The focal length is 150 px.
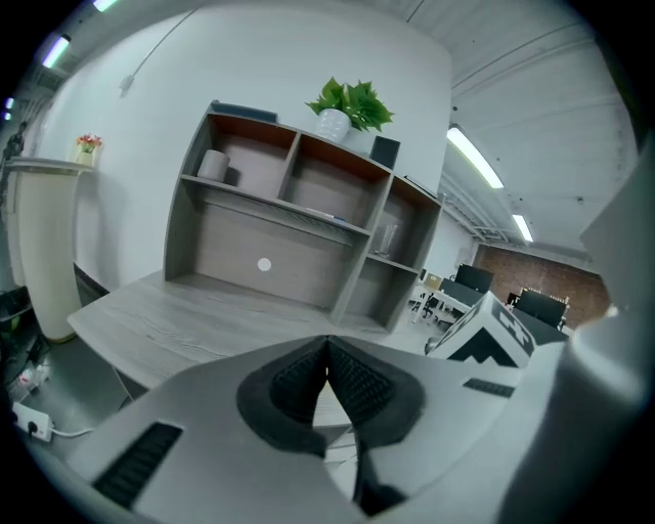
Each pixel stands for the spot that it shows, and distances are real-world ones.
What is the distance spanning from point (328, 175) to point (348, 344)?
568 millimetres

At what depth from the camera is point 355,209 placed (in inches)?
22.47

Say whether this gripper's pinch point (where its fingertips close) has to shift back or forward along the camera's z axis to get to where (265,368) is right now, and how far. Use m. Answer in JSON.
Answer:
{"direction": "back", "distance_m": 0.049}

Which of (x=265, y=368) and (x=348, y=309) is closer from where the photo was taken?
(x=265, y=368)

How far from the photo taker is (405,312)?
3.14 meters

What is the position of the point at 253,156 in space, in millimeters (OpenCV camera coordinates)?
(-259, -376, 457)

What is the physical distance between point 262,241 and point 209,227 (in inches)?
8.26

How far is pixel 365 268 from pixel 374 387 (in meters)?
0.59

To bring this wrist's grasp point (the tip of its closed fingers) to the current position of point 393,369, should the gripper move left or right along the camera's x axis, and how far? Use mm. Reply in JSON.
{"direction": "right", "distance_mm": 23}

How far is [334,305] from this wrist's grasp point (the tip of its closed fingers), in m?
0.49

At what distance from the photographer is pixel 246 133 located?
39.6cm

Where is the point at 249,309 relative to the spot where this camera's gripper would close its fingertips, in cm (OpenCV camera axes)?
(-24.7, 9.7, 33.1)

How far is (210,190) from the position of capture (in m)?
0.44

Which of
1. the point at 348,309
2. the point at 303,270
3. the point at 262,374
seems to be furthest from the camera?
the point at 348,309

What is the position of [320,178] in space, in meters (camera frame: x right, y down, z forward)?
(-0.019, -0.302, 0.523)

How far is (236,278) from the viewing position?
548mm

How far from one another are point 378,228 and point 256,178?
0.50 metres

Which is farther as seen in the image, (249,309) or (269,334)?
(249,309)

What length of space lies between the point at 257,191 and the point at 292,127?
0.805 feet

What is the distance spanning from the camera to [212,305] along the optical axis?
1.255 ft

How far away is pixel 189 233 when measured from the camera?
0.45 metres

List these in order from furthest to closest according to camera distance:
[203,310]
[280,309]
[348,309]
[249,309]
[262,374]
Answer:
[348,309]
[280,309]
[249,309]
[203,310]
[262,374]

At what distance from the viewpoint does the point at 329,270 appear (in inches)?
23.95

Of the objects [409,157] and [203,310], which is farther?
[409,157]

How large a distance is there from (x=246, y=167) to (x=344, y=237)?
44.4 centimetres

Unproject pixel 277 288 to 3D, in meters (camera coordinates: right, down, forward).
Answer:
(-0.190, 0.105, 0.588)

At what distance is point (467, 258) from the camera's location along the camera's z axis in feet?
13.00
